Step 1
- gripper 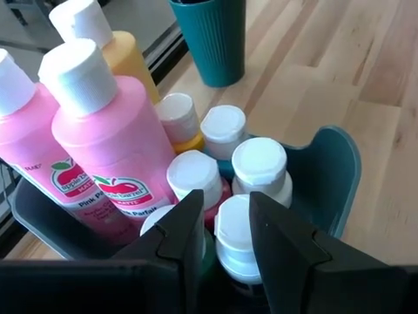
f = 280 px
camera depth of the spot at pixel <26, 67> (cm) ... 243.8
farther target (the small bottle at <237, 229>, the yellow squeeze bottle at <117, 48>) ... yellow squeeze bottle
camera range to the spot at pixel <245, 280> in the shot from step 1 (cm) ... 13.6
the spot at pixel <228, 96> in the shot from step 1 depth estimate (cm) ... 33.4
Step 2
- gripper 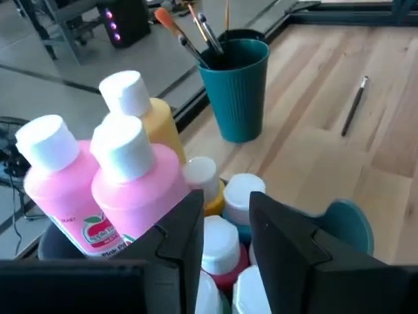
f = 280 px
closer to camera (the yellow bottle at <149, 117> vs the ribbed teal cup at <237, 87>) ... yellow bottle
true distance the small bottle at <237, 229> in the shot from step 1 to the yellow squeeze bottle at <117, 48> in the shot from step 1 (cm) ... 12.3
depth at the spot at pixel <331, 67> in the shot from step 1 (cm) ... 32.8
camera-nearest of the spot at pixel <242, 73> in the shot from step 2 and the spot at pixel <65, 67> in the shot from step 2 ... spot at pixel <242, 73> in the shot from step 2
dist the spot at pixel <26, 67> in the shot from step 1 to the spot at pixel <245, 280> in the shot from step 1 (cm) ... 294.5
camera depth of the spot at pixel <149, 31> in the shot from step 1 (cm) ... 239.9
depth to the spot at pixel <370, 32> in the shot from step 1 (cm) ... 35.4
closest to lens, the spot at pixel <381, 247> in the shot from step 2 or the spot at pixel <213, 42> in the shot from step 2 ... spot at pixel <381, 247> in the shot from step 2
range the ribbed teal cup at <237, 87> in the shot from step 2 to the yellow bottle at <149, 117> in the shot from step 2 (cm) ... 14.5
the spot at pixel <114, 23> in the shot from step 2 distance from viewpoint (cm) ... 300.6
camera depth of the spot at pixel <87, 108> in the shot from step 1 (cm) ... 12.1
